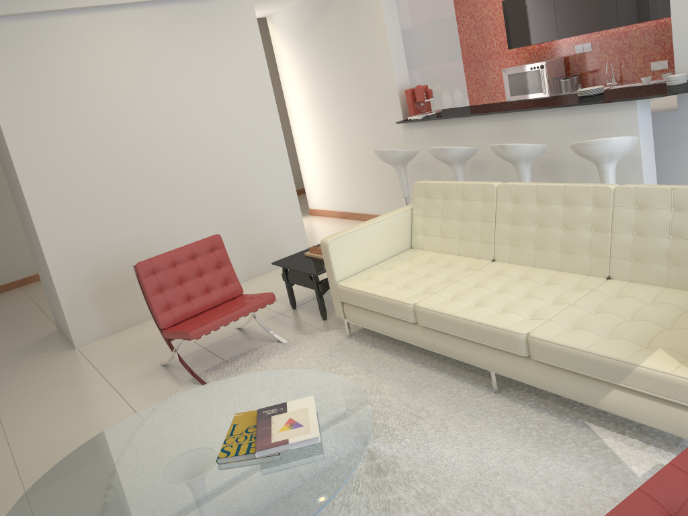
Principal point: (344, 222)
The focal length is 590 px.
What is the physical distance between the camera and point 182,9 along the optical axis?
18.0ft

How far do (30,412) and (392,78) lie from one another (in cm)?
450

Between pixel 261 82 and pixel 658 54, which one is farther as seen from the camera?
pixel 658 54

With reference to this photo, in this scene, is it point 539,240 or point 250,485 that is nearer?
point 250,485

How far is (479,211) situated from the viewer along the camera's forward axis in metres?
3.91

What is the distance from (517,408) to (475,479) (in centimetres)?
55

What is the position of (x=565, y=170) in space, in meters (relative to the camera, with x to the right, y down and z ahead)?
(1.86, -0.44, 5.00)

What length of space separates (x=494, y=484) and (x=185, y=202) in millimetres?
4004

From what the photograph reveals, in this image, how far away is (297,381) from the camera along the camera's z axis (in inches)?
113

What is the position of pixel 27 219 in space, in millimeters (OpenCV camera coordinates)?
(-2702, -30, 5084)

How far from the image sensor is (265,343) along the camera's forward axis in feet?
14.5

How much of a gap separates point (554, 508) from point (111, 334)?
13.7 ft

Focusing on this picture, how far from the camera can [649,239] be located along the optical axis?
3.01m

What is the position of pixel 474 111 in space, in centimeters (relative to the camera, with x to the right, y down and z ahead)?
(124, -106, 567)

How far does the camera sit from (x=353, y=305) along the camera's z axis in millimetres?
3996

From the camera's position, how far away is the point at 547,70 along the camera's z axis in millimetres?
7845

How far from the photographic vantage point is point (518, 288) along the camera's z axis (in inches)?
131

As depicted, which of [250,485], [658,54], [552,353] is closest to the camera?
[250,485]

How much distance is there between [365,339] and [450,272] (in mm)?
785

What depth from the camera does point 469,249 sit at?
3.98 metres

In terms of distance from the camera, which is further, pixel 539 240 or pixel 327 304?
pixel 327 304

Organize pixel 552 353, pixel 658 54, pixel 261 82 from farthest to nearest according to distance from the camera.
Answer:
pixel 658 54
pixel 261 82
pixel 552 353

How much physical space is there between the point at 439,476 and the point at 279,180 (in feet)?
13.3
